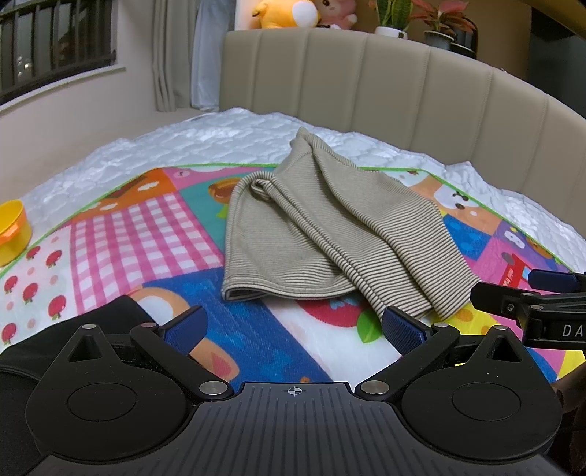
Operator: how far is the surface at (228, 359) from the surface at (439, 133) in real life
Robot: That's roughly 70.9 centimetres.
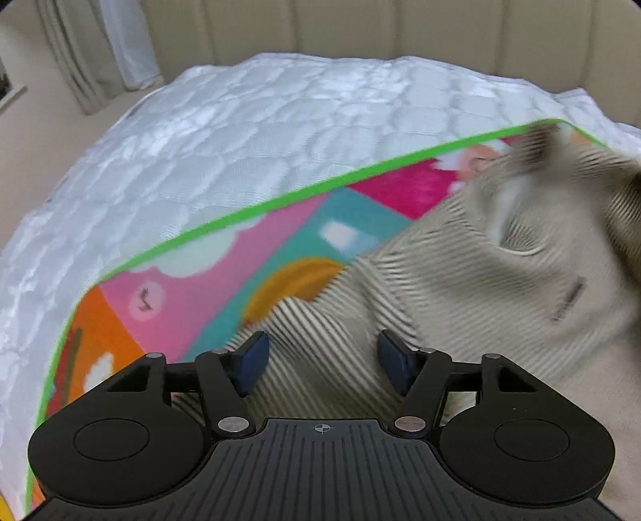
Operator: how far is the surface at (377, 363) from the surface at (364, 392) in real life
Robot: That's roughly 1.4 centimetres.
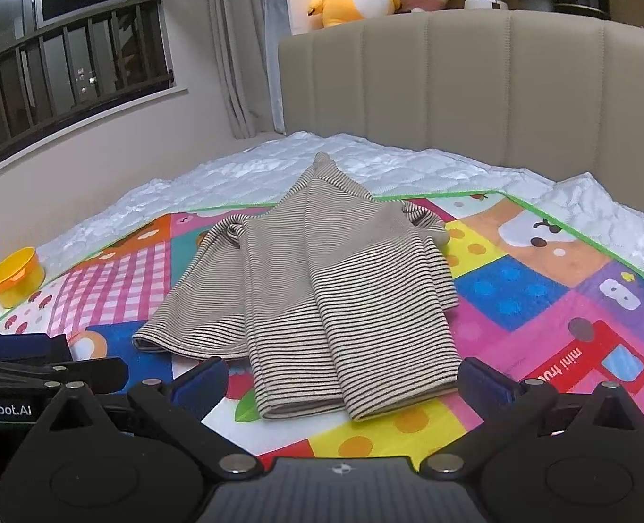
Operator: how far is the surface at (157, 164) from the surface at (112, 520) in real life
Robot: That's roughly 174.0 centimetres.
